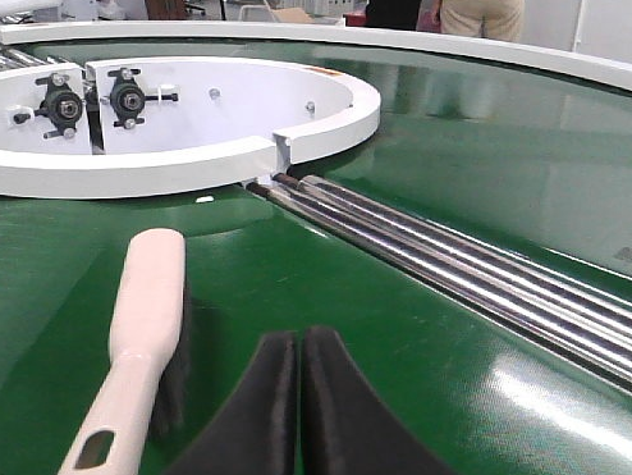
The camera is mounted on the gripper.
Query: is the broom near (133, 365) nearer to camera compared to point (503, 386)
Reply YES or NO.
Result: YES
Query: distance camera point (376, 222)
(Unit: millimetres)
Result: About 600 millimetres.
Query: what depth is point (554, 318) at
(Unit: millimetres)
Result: It's about 455 millimetres away.
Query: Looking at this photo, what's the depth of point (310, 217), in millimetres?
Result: I'd estimate 608 millimetres.
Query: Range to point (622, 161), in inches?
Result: Depth: 30.6 inches.
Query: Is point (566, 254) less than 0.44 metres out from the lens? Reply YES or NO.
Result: NO
